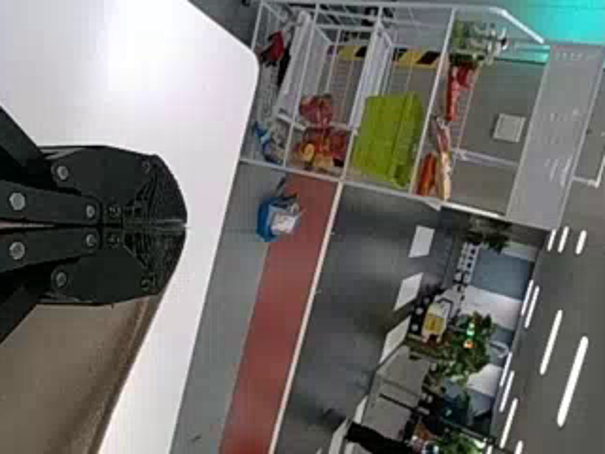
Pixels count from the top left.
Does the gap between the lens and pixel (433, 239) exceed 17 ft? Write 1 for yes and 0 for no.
1
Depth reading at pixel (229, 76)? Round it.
2 ft
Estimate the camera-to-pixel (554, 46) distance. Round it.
5 ft
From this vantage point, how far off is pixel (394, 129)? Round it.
5 ft
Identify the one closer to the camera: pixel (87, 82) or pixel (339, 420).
pixel (87, 82)
